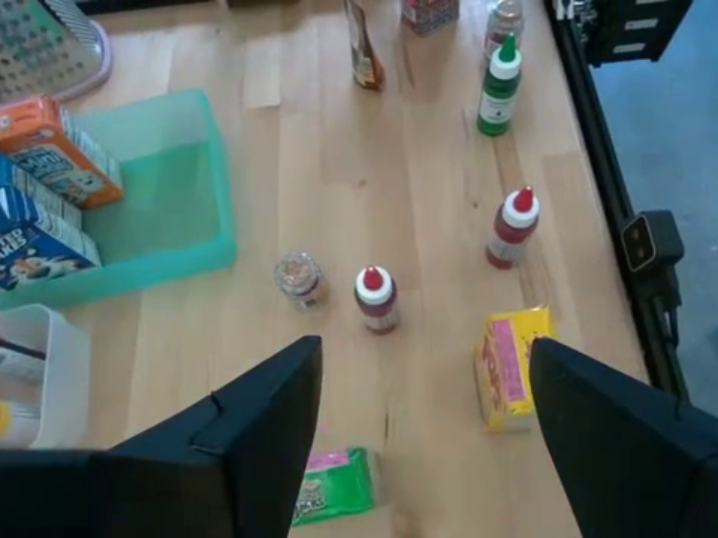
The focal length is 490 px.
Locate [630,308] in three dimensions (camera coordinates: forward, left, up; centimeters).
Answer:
(43.8, -25.3, -3.7)

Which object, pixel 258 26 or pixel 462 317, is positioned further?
pixel 258 26

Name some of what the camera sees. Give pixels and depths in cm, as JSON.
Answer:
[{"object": "green packet", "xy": [335, 486], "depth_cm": 29.4}]

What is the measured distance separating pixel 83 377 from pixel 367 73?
426mm

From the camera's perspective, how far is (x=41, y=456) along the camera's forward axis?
3.7cm

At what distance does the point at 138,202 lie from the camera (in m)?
0.542

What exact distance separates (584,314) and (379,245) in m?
0.206

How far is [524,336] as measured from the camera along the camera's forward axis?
31.4 centimetres

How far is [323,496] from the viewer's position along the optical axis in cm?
29.3

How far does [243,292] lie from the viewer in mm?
487

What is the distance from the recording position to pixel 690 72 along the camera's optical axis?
1500mm

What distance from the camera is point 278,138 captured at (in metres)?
0.555

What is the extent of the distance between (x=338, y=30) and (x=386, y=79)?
4.04 inches

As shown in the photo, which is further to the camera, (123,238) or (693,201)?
(693,201)

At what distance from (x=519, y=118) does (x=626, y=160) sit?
3.556 feet

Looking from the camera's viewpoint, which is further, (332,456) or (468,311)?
(468,311)

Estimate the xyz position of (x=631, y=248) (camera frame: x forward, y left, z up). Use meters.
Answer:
(0.431, -0.250, 0.019)

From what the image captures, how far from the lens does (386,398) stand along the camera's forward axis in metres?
0.431
